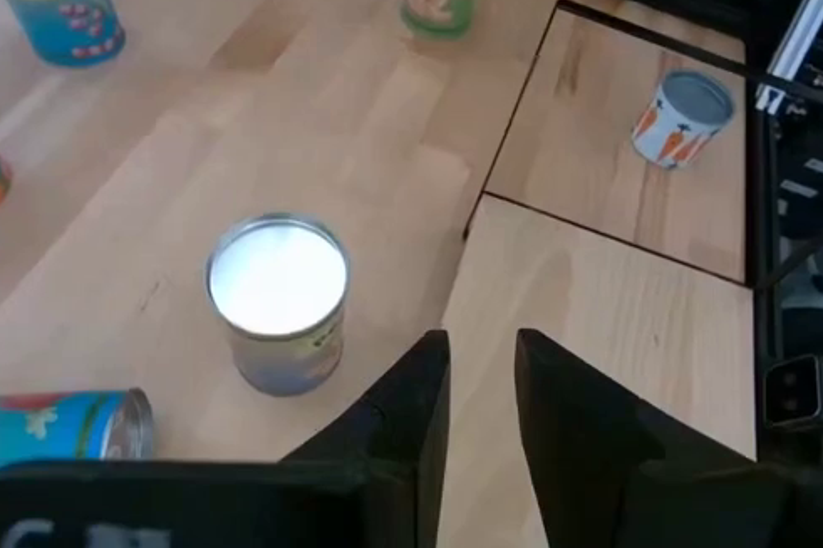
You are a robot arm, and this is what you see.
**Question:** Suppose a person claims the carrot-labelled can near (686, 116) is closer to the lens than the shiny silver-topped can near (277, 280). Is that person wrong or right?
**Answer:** wrong

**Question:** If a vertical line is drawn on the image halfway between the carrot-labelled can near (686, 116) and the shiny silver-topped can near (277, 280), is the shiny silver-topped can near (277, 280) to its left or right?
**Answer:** left

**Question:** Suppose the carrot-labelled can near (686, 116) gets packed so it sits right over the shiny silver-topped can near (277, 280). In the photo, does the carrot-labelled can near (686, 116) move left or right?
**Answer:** left

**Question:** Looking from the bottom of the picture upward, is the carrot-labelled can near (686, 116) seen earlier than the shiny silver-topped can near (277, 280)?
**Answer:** no

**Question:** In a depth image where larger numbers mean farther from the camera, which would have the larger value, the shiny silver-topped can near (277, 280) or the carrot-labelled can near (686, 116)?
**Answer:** the carrot-labelled can

